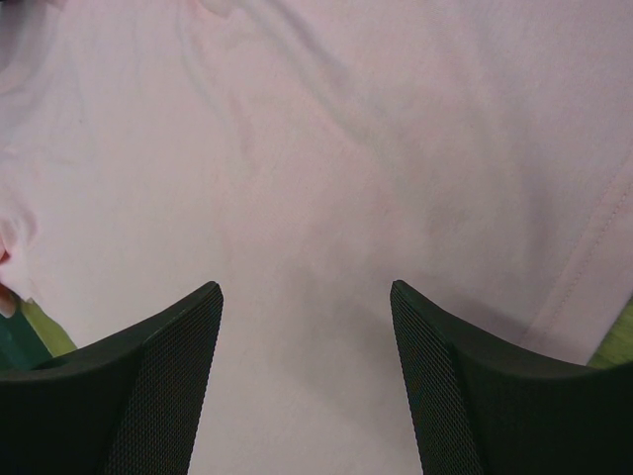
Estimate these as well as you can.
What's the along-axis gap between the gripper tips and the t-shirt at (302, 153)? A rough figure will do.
~4 inches
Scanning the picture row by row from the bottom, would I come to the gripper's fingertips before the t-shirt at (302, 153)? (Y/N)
Y
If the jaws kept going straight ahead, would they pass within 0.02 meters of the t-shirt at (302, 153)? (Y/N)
Y
